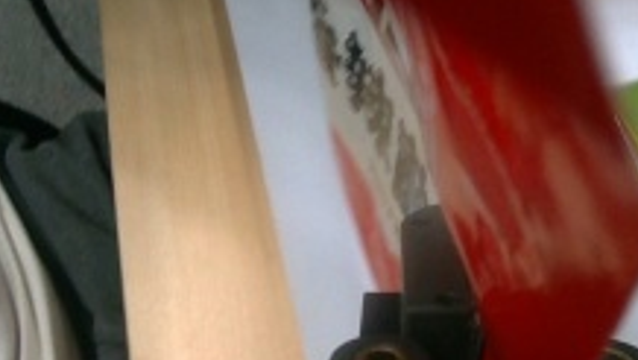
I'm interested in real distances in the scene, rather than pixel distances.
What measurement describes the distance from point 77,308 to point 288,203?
0.113 m

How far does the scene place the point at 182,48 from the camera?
37.3cm

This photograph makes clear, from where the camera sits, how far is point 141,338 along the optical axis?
0.289 metres

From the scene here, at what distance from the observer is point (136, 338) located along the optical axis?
29.0 cm

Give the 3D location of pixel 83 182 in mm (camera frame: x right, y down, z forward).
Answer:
(-124, 2, 355)

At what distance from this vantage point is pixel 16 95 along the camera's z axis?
3.960 feet

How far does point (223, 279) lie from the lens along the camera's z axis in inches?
11.73

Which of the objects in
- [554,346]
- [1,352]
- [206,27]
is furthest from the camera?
[206,27]

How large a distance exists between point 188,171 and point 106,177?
0.054 metres

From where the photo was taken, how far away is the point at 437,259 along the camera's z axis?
8.8cm

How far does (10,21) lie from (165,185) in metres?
1.136

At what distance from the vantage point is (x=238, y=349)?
0.921 ft

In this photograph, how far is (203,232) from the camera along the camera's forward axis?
0.311m

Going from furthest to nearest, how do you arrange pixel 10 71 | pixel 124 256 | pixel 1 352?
1. pixel 10 71
2. pixel 124 256
3. pixel 1 352

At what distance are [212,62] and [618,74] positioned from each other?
216 mm

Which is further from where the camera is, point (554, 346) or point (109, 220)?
point (109, 220)

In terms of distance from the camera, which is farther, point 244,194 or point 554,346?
point 244,194

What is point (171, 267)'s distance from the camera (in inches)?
11.98

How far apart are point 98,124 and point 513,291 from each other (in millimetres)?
357

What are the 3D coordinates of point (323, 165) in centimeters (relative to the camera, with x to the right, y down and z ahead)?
(0.3, -0.6, 30.5)

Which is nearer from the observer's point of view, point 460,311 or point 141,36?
point 460,311

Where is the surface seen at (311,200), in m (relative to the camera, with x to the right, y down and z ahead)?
(-0.003, 0.010, 0.295)

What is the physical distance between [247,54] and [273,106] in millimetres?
38
